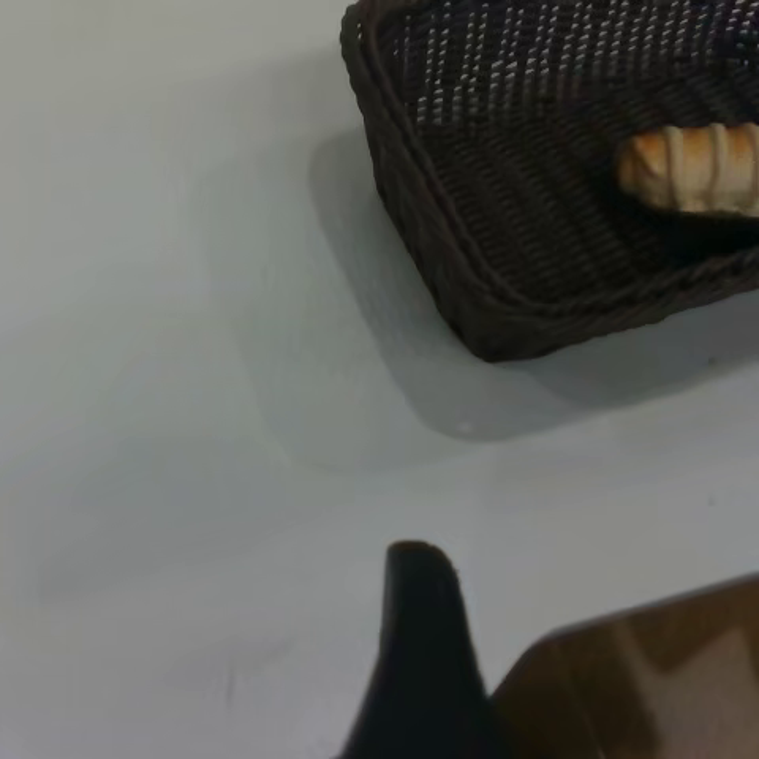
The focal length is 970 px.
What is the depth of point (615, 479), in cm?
44.9
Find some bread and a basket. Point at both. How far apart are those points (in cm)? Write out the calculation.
Bread: at (696, 166), depth ≈ 44.7 cm
Basket: at (490, 236), depth ≈ 49.3 cm
Offset in the image plane ≈ 8.6 cm
Depth offset = 49.3 - 44.7 = 4.6 cm
Distance = √(offset in the image plane² + depth offset²) = √(8.6² + 4.6²) = 9.8 cm
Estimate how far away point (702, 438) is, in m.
0.458
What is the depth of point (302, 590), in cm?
42.7
